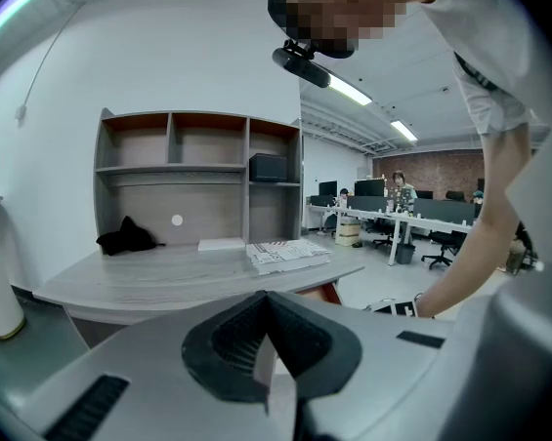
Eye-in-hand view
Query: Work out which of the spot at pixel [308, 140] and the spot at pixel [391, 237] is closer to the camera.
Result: the spot at pixel [391, 237]
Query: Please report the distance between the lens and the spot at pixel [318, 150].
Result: about 4.33 meters
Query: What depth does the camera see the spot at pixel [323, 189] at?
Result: about 3.84 meters
